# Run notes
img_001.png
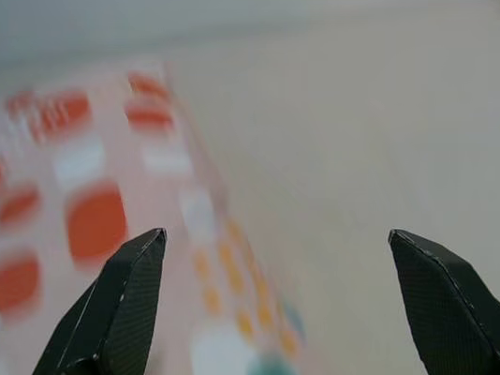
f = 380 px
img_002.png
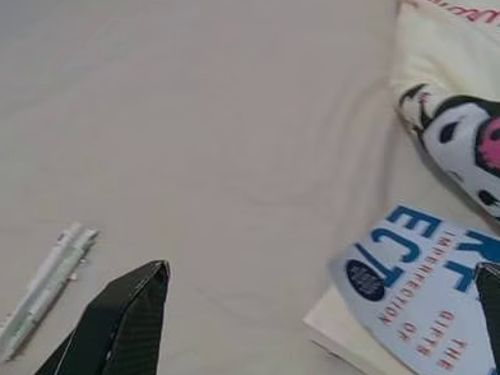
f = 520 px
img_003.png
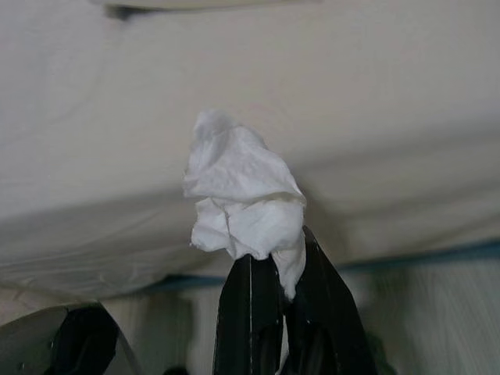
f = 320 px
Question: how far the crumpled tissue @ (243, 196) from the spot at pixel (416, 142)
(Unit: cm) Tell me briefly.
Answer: ~13.8 cm

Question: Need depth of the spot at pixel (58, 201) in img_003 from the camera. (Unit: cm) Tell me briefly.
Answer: Somewhere near 24.4 cm.

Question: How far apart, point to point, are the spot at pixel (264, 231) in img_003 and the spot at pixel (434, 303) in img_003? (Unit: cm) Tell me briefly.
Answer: Somewhere around 59.5 cm.

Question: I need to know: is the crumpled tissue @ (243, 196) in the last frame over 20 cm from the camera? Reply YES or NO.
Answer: NO

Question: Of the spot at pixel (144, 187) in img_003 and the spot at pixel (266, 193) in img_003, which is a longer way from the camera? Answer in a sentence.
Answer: The spot at pixel (144, 187) in img_003 sits farther back.

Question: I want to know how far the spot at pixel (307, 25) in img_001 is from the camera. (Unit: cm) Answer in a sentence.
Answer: It's roughly 87.5 cm from the lens.

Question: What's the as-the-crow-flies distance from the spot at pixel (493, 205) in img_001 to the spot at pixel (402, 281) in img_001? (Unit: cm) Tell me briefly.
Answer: Straight line: 40.9 cm.

